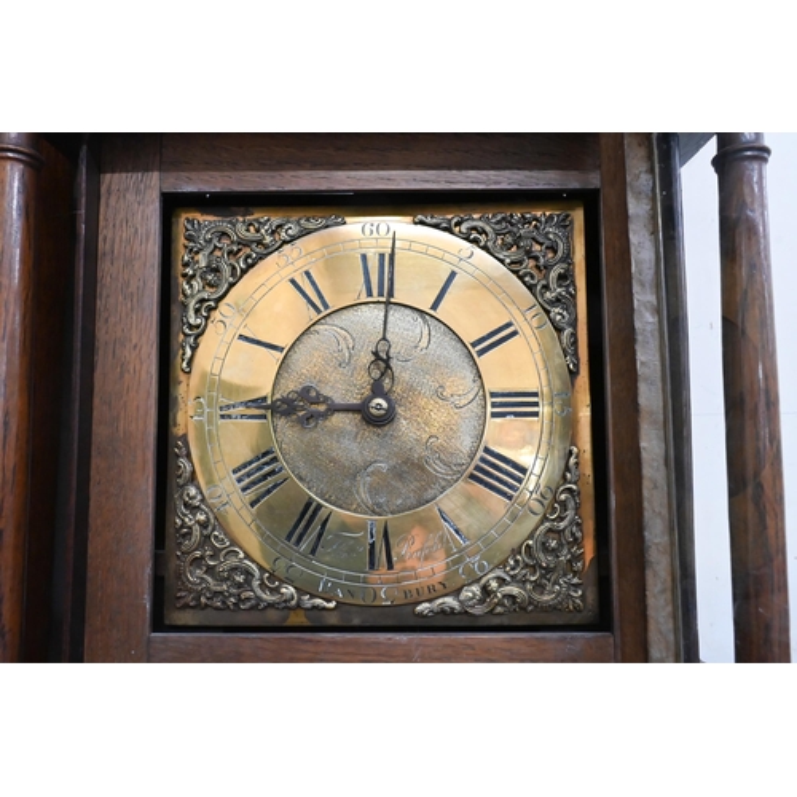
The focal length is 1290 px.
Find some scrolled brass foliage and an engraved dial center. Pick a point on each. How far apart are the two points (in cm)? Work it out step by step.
Scrolled brass foliage: pixel (220, 558), depth: about 89.3 cm
Engraved dial center: pixel (396, 423), depth: about 89.7 cm
Gap across the image: about 15.4 cm
Depth gap = 89.7 - 89.3 = 0.4 cm
Distance = sqrt(gap across the image^2 + depth gap^2) = sqrt(15.4^2 + 0.4^2) = 15.4 cm
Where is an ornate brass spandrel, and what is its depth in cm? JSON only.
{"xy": [531, 566], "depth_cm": 88.9}
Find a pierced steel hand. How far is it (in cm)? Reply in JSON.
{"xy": [311, 407], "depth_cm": 90.1}
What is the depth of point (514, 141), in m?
0.913
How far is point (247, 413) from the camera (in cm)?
90.3
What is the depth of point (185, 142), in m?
0.918
